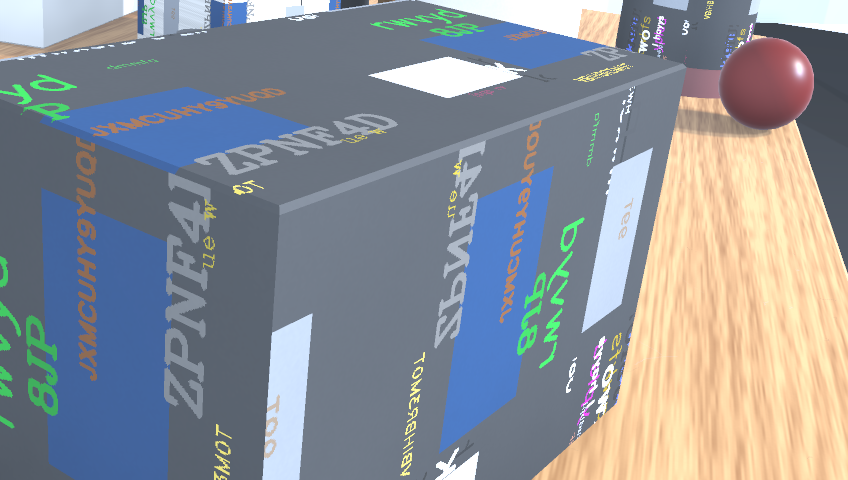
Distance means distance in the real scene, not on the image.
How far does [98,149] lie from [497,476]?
0.105 meters

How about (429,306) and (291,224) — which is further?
(429,306)

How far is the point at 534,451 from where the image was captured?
221 millimetres

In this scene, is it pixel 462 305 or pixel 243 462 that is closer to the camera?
pixel 243 462

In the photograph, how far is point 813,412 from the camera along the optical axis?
26.6 centimetres

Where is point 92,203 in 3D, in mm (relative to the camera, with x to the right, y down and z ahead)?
(-45, -5, 145)

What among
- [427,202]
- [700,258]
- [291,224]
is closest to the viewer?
[291,224]

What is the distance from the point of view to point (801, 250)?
0.369 meters

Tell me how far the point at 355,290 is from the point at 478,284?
0.036 m

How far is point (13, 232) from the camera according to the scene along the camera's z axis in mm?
158

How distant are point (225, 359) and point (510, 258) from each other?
0.201ft

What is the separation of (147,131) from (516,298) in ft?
0.242

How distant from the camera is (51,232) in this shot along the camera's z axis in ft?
0.500

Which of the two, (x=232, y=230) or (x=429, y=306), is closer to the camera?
(x=232, y=230)

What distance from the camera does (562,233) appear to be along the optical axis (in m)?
0.198

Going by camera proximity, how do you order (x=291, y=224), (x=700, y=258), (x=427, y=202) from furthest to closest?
1. (x=700, y=258)
2. (x=427, y=202)
3. (x=291, y=224)

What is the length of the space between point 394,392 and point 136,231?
0.046m

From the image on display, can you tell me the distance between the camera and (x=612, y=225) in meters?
0.219

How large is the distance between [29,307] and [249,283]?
1.86 inches

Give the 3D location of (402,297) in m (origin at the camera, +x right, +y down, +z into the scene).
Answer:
(-0.003, 0.008, 0.156)

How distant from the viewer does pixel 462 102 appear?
0.584 ft

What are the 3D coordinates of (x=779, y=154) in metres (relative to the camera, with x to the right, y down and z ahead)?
(0.157, -0.038, 0.476)

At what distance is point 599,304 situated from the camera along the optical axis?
227 millimetres
